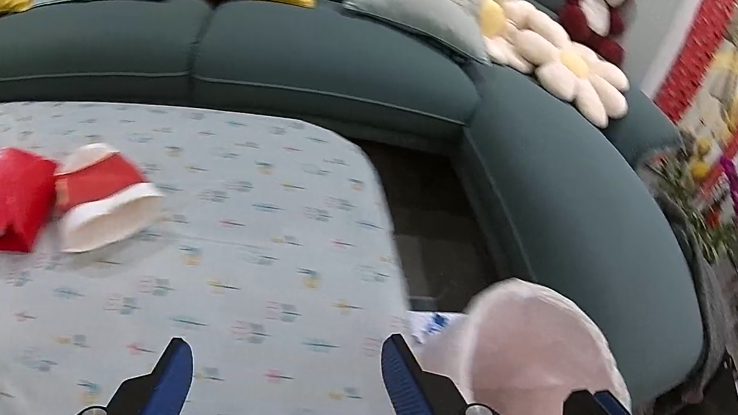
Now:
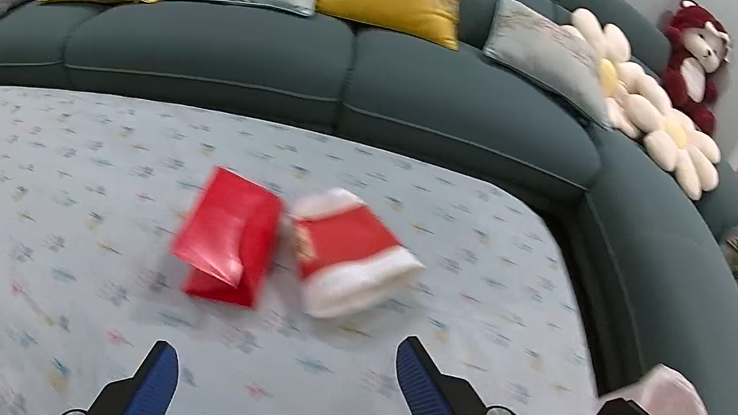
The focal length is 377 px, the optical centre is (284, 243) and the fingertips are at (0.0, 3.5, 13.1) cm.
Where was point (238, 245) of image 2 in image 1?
[11, 204]
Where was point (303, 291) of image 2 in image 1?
[58, 231]
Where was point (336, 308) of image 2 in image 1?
[90, 243]
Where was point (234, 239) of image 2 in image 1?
[8, 199]
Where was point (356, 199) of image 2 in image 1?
[109, 149]
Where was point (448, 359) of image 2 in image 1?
[195, 280]
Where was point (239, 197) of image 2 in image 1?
[15, 166]
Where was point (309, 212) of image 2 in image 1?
[70, 167]
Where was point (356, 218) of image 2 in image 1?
[109, 165]
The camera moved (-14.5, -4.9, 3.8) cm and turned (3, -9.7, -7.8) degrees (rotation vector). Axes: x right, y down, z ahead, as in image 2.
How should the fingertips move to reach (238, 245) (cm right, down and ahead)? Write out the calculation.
Same point in image 1: (11, 204)
Lens distortion: too large to triangulate
Estimated depth ~ 24.6 cm
Right of the camera = (x - centre x) * depth / focal length = (238 - 284) * 24.6 / 377 = -3.0 cm
Down from the camera = (y - centre y) * depth / focal length = (245 - 243) * 24.6 / 377 = 0.1 cm
Offset = (right, down, depth) - fingertips = (-3.0, 0.1, 24.6) - (0.0, 3.5, 13.1) = (-3.0, -3.4, 11.5) cm
Is that point where the fingertips would close? no
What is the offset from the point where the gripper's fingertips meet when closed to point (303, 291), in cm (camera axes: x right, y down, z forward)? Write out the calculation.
Same point in image 1: (58, 231)
Lens distortion: too large to triangulate
Estimated depth ~ 25.2 cm
Right of the camera = (x - centre x) * depth / focal length = (303 - 284) * 25.2 / 377 = 1.3 cm
Down from the camera = (y - centre y) * depth / focal length = (291 - 243) * 25.2 / 377 = 3.2 cm
Offset = (right, down, depth) - fingertips = (1.3, 3.2, 25.2) - (0.0, 3.5, 13.1) = (1.3, -0.3, 12.1) cm
Is that point where the fingertips would close? no
